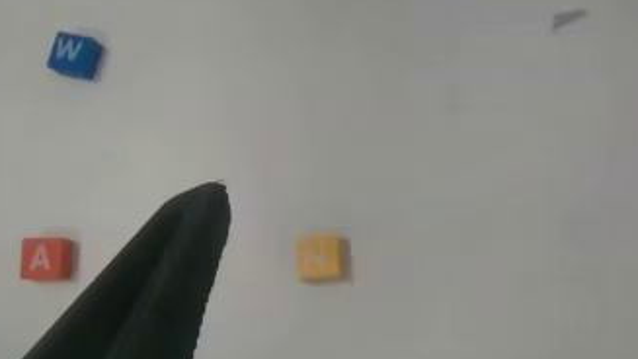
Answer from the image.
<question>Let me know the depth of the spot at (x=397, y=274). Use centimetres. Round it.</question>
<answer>Looks like 44 cm.</answer>
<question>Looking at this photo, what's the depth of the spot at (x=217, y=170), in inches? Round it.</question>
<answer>Its depth is about 19 in.</answer>
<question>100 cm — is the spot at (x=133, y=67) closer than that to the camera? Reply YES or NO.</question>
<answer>YES</answer>
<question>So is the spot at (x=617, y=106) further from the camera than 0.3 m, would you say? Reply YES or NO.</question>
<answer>YES</answer>
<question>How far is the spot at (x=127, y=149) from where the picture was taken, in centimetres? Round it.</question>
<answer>Depth: 51 cm.</answer>
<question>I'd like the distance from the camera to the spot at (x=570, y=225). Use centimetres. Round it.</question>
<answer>Roughly 42 cm.</answer>
